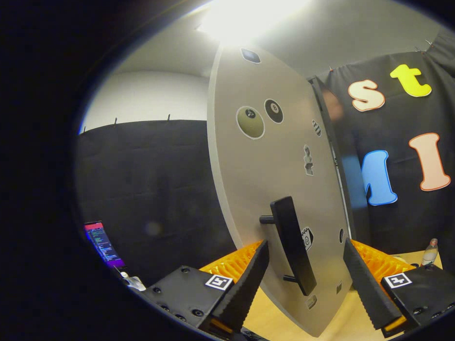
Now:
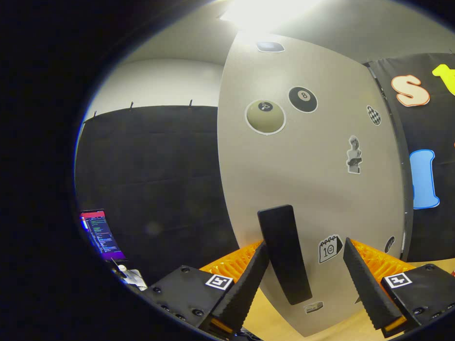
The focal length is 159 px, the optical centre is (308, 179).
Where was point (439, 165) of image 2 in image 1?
[394, 163]
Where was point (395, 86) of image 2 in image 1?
[351, 92]
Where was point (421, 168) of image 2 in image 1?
[375, 167]
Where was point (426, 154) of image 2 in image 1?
[380, 154]
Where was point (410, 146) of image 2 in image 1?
[362, 149]
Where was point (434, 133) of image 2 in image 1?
[388, 134]
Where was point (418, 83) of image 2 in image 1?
[374, 87]
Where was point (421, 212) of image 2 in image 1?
[379, 207]
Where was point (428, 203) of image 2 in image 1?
[385, 199]
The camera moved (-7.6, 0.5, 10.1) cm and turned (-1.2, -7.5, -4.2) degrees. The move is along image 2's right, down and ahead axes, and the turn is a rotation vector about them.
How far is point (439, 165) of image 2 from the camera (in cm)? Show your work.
Match in image 1: (394, 163)
Lens distortion: too large to triangulate
Depth by eye ≈ 53.0 cm
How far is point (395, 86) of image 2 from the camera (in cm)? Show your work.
Match in image 1: (351, 92)
Lens distortion: too large to triangulate
Depth by eye ≈ 62.5 cm
